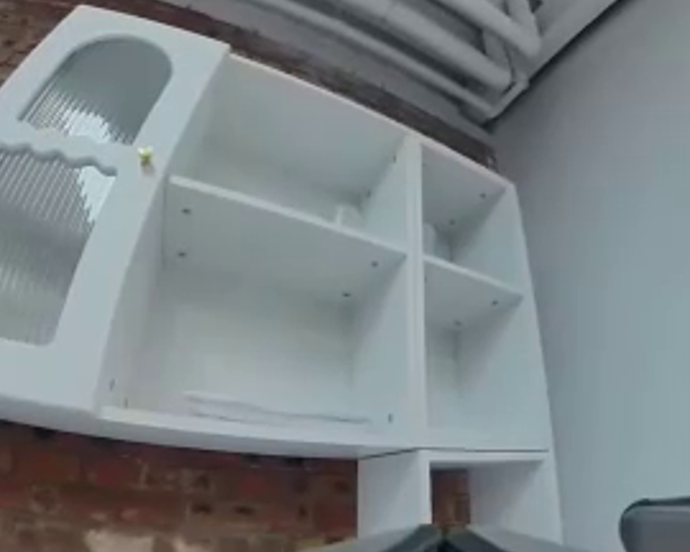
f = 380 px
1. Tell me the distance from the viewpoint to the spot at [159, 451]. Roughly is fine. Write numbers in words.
sixty-three centimetres
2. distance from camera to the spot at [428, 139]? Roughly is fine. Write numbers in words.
eighty-two centimetres
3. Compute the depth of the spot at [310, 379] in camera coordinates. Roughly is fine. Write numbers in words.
seventy-three centimetres
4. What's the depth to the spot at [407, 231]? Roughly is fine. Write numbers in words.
sixty-eight centimetres
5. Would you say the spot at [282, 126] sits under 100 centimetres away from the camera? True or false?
true
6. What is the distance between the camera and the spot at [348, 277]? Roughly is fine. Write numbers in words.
seventy-two centimetres
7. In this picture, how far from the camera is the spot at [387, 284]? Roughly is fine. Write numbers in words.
sixty-nine centimetres
